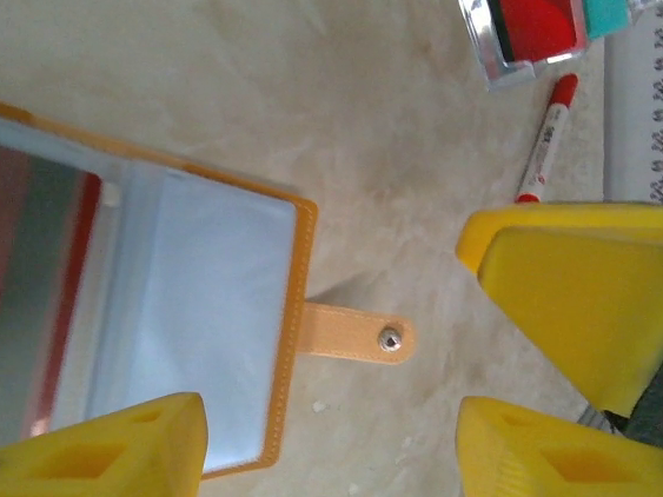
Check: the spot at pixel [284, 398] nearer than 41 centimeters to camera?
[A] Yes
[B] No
A
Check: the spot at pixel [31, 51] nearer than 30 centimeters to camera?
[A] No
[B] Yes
B
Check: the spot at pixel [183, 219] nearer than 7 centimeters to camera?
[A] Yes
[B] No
B
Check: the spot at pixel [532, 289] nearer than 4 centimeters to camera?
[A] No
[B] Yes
A
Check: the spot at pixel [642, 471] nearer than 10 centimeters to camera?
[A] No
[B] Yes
B
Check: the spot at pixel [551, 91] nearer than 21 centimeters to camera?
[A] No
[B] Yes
A
